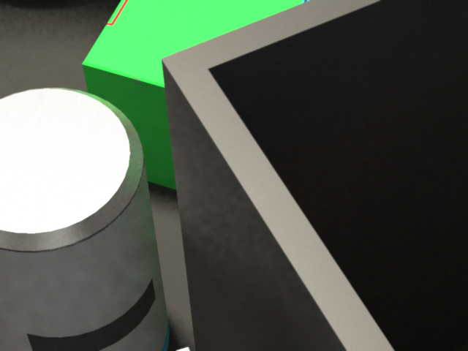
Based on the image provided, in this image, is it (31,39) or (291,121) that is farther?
(31,39)

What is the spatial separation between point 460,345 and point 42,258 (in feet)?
0.601

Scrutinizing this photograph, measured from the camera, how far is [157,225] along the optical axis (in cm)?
52.1

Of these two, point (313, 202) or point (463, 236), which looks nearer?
point (313, 202)

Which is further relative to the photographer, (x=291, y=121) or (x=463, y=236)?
(x=463, y=236)

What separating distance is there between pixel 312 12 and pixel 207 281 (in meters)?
0.085

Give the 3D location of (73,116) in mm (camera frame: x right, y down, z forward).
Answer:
(-53, -19, 400)

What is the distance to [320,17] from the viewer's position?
0.288 metres

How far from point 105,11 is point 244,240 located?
34.1 cm

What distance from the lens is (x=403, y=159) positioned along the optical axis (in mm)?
351

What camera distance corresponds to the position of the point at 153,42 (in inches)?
19.26

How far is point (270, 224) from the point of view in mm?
254

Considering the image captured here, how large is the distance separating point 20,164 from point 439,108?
5.34 inches

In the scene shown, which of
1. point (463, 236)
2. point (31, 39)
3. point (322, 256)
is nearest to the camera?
point (322, 256)

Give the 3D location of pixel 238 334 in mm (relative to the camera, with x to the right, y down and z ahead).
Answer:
(1, 42, 324)

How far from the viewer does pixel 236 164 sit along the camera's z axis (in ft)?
0.863

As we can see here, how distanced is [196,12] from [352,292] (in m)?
0.273

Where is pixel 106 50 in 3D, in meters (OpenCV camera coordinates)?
(-0.051, -0.050, 0.487)

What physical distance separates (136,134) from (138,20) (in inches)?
4.31

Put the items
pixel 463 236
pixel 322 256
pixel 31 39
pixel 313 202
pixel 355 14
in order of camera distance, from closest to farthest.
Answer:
pixel 322 256 < pixel 355 14 < pixel 313 202 < pixel 463 236 < pixel 31 39

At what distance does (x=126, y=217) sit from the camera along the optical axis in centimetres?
38.7

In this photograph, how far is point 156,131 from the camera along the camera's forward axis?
502 millimetres

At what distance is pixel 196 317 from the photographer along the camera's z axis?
371 millimetres
